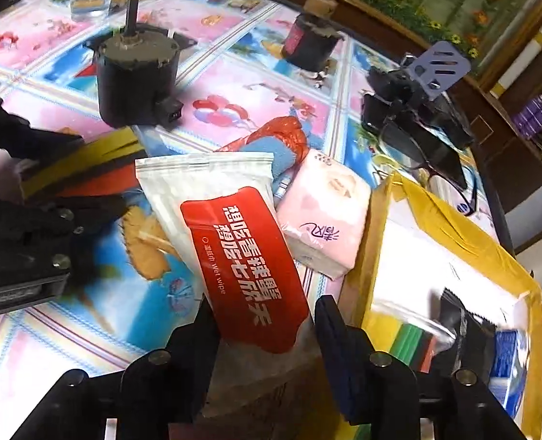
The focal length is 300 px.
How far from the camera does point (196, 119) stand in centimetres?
21.8

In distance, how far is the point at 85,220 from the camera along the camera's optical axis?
11.9 cm

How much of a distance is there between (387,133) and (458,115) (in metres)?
0.225

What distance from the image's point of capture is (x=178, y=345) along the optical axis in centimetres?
8.4

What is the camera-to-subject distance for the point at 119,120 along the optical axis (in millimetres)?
181

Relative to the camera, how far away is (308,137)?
253mm

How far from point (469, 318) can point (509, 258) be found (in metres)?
0.105

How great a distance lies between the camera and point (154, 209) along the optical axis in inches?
5.07

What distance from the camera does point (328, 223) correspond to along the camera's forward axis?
17.5cm

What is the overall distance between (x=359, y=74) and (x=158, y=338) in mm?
416

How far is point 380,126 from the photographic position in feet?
0.960

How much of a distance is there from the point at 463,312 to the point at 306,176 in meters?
0.148

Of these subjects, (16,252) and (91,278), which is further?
(91,278)

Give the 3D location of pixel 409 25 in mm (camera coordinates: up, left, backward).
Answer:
(822, -588, -949)

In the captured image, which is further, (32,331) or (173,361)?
(32,331)

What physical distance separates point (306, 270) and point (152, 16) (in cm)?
36.8

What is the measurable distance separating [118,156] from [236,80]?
0.522 feet

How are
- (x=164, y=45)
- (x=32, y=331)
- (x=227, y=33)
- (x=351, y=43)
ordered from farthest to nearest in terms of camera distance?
(x=351, y=43) > (x=227, y=33) > (x=164, y=45) > (x=32, y=331)

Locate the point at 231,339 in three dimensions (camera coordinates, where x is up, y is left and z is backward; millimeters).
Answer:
(-45, 15, -105)

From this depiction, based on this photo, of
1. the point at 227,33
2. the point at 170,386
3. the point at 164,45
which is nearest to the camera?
the point at 170,386

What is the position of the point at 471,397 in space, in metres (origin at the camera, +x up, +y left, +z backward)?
(-0.047, -0.054, -0.054)

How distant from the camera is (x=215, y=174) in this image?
0.487ft

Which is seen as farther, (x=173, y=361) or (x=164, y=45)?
(x=164, y=45)
